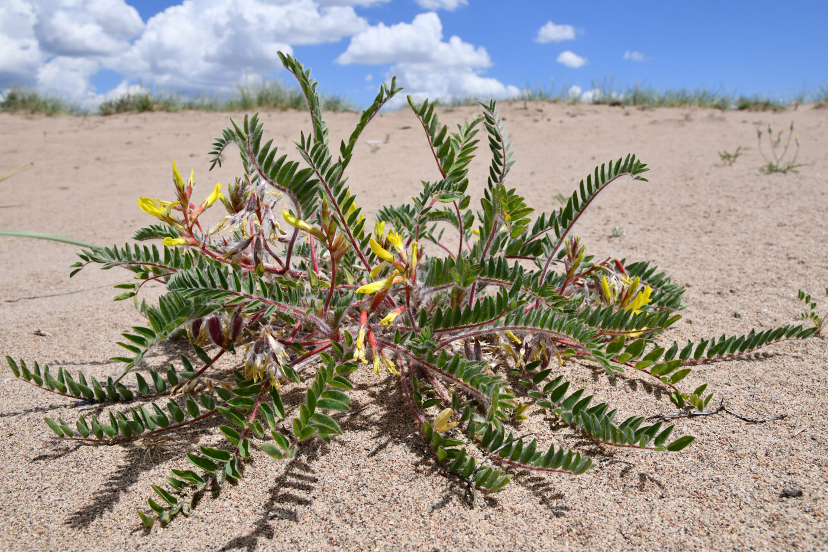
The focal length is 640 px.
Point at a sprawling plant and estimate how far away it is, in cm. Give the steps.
Position in the image: (384, 311)
Edge pixels: (13, 363), (813, 328)
Apparent size = √((813 - 13)² + (363 - 328)²) = 801 px
Physical size ≈ 40.0 cm
Distance = focal length × physical size / apparent size = 640 × 40.0 / 801 = 32.0 cm
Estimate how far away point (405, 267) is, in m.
0.28
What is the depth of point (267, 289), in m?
0.29
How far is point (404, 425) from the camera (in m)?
0.33
